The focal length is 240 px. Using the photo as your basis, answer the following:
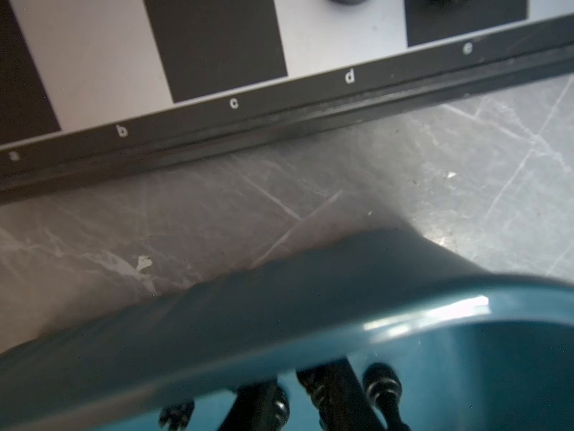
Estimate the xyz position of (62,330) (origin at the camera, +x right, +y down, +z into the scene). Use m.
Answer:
(-0.100, 0.048, 0.115)

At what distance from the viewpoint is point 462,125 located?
0.09 metres

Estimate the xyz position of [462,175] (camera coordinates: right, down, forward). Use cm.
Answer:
(7.3, -1.6, 9.6)

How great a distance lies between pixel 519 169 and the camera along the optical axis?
0.309 ft

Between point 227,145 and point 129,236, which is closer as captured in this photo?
point 227,145

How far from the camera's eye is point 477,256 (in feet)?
0.34

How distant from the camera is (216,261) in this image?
0.11 m

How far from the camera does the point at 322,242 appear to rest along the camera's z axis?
10.5cm

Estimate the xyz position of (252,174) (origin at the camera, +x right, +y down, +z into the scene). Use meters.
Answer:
(-0.014, -0.016, 0.099)

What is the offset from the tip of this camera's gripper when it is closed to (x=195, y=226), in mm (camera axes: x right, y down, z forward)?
(-44, -45, 11)

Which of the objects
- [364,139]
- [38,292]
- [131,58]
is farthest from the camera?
[38,292]

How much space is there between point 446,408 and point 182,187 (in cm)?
16.3

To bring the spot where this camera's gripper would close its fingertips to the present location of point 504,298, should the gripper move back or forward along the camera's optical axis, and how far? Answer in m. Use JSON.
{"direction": "back", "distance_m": 0.059}

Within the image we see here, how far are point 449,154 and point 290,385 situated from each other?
123mm

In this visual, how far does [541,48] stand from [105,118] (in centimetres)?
13.3

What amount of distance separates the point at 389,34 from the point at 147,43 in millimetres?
70

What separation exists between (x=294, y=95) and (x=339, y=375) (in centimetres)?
7.9

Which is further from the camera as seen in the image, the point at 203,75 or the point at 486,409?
the point at 486,409

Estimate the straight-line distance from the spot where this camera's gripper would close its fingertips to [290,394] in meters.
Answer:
0.04

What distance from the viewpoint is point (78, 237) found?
10.9cm

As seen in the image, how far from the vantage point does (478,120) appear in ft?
0.30

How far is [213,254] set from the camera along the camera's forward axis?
10.8 centimetres

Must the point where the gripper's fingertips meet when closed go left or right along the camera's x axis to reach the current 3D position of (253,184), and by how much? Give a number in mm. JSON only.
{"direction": "left", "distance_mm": 19}

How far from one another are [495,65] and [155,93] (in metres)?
0.10

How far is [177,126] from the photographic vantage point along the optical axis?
0.251ft

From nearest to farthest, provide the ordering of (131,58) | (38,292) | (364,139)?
(131,58) → (364,139) → (38,292)
